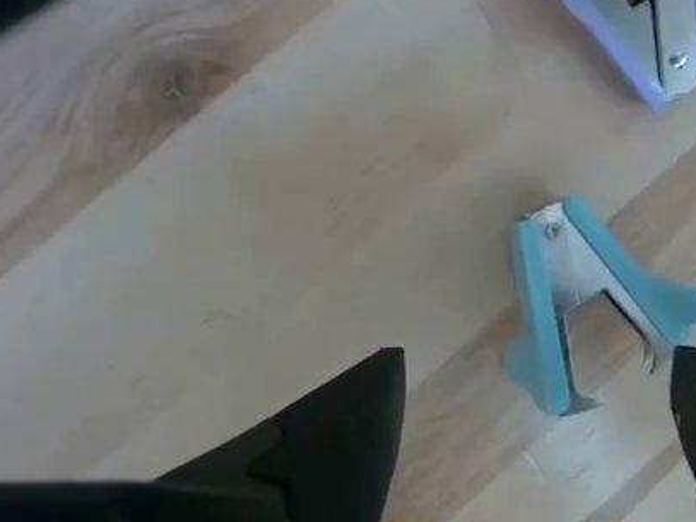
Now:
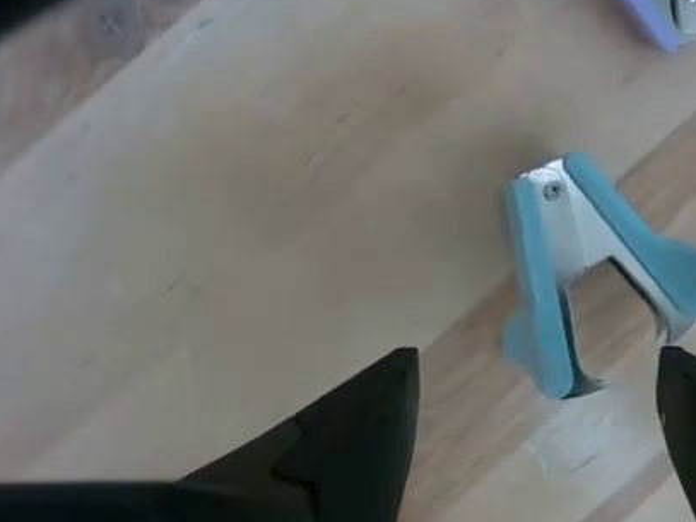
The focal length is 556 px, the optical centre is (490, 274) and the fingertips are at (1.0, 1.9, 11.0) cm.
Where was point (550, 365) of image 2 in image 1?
[549, 384]
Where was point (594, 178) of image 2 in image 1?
[588, 219]
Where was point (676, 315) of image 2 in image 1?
[661, 341]
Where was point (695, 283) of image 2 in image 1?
[676, 313]
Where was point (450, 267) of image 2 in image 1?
[455, 303]
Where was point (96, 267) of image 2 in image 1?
[147, 298]
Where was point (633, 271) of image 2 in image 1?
[623, 302]
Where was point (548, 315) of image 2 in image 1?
[548, 340]
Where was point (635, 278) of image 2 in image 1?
[625, 308]
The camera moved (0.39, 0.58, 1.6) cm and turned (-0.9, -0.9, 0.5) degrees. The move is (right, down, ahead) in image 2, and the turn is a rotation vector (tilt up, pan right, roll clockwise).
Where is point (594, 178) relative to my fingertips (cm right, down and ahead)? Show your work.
In image 1: (588, 219)
Lens distortion: small
Without the rotation = (588, 219) rotated by (0.9, 0.9, -0.5) degrees = (597, 209)
Parallax in y = 209 − 178 = 31 px
Pixels from centre = 209 − 274 = -65 px
Depth = (focal length × move down − pixels from centre × move ahead) / parallax = (556 × 0.58 − (-65) × 1.6) / 31 = (322.48 − (-104)) / 31 = 426.48 / 31 = 13.8 cm
Right of the camera = (x − centre x) × depth / focal length = (594 − 490) × 13.8 / 556 = 2.6 cm
Down from the camera = (y − centre y) × depth / focal length = (178 − 274) × 13.8 / 556 = -2.4 cm
Offset = (right, down, depth) − fingertips = (2.6, -2.4, 13.8) − (1.0, 1.9, 11.0) = (1.6, -4.3, 2.8) cm
Would closing now pinch that exact spot? no
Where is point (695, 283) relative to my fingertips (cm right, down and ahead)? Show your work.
In image 1: (676, 313)
Lens distortion: small
Without the rotation = (676, 313) rotated by (0.9, 0.9, -0.5) degrees = (686, 303)
Parallax in y = 303 − 283 = 20 px
Pixels from centre = 303 − 274 = 29 px
Depth = (focal length × move down − pixels from centre × move ahead) / parallax = (556 × 0.58 − 29 × 1.6) / 20 = (322.48 − 46.4) / 20 = 276.08 / 20 = 13.8 cm
Right of the camera = (x − centre x) × depth / focal length = (695 − 490) × 13.8 / 556 = 5.1 cm
Down from the camera = (y − centre y) × depth / focal length = (283 − 274) × 13.8 / 556 = 0.2 cm
Offset = (right, down, depth) − fingertips = (5.1, 0.2, 13.8) − (1.0, 1.9, 11.0) = (4.1, -1.7, 2.8) cm
Would closing now pinch that exact spot? no
